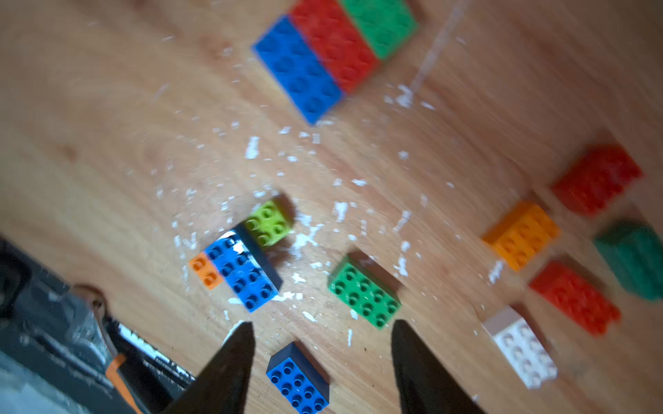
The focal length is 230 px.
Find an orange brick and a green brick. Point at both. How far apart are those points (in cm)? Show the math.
Orange brick: pixel (526, 230), depth ≈ 19.8 cm
Green brick: pixel (357, 289), depth ≈ 21.2 cm
Offset across the image ≈ 15.1 cm
Depth offset = 21.2 - 19.8 = 1.4 cm
Straight-line distance = √(offset across the image² + depth offset²) = √(15.1² + 1.4²) = 15.2 cm
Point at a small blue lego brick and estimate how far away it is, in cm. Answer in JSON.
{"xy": [302, 385], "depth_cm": 23.1}
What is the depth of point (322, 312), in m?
0.238
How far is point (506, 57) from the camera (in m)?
0.194
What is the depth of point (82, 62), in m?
0.206
